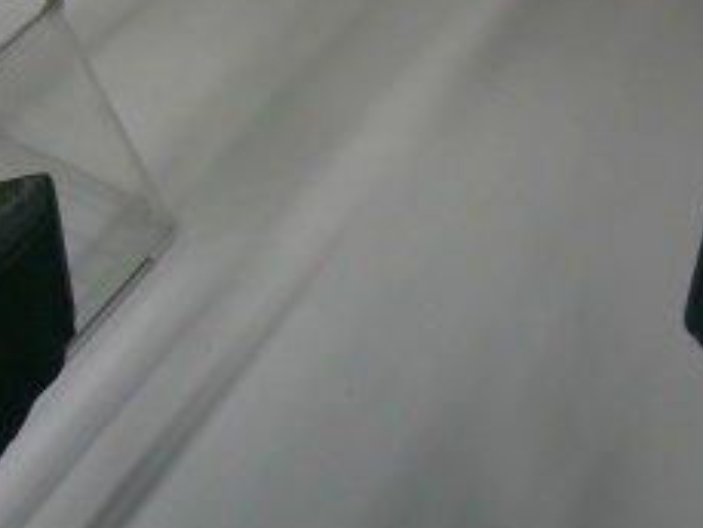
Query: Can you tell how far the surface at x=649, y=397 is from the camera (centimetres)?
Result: Its depth is about 14.5 centimetres.
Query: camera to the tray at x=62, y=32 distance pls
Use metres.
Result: 0.130 metres.
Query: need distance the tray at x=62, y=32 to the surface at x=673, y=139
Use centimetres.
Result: 16.0 centimetres
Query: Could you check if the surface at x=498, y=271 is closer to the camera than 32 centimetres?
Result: Yes
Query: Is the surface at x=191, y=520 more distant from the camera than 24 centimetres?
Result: No
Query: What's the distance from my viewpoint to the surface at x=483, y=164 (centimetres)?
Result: Depth: 19.1 centimetres.
